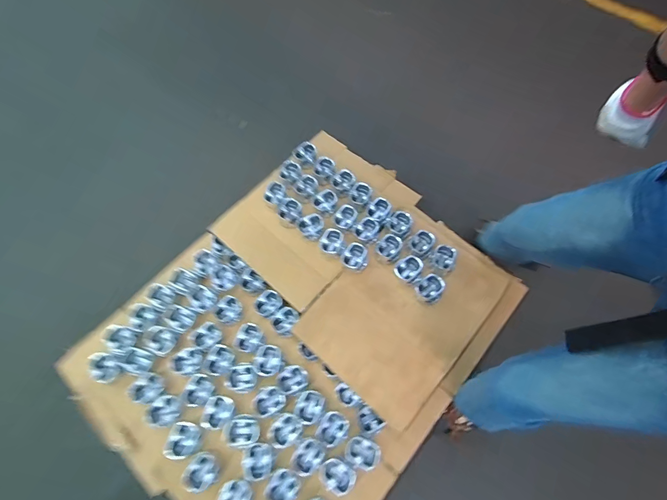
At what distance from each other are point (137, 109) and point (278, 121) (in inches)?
14.85

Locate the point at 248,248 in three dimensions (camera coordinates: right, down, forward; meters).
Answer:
(-0.258, -0.004, 1.045)

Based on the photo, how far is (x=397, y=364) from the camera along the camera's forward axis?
878 millimetres

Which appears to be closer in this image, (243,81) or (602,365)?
(602,365)

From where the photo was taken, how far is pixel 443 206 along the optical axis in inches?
48.35

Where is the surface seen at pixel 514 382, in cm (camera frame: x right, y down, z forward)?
(31.7, 23.2, 61.3)

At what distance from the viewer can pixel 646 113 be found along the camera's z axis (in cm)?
47.4

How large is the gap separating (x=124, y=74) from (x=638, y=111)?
3.494ft

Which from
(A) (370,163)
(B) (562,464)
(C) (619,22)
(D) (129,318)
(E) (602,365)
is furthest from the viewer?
(C) (619,22)

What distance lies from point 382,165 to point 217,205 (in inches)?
22.42

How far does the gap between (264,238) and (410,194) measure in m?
0.51

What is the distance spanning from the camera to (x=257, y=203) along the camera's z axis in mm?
1099

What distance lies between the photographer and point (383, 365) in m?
0.88

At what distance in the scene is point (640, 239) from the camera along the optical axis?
472 millimetres

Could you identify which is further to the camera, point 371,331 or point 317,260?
point 317,260

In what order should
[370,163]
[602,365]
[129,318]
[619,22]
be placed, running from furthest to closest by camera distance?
[619,22]
[370,163]
[129,318]
[602,365]

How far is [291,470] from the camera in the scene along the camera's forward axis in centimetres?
83.7

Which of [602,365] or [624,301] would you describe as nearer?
[602,365]

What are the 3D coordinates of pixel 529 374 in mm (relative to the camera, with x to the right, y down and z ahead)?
(329, 209, 589)

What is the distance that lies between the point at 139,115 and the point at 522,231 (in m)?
0.97

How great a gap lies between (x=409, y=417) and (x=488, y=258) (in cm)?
52.2

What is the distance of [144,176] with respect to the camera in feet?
3.16

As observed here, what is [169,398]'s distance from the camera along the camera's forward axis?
2.988 feet
